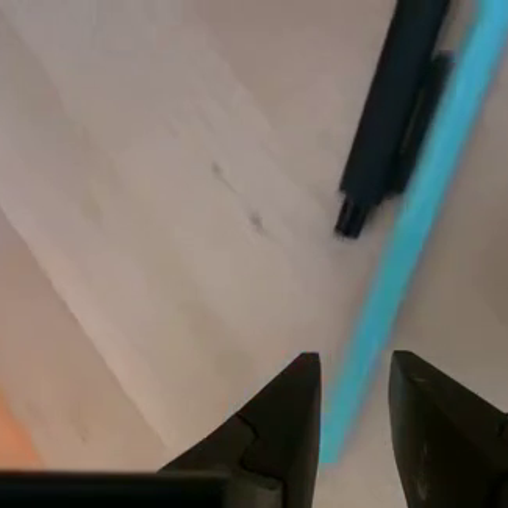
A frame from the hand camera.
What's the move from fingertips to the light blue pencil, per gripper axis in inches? 0.9 inches right; 2.6 inches up; 0.4 inches forward
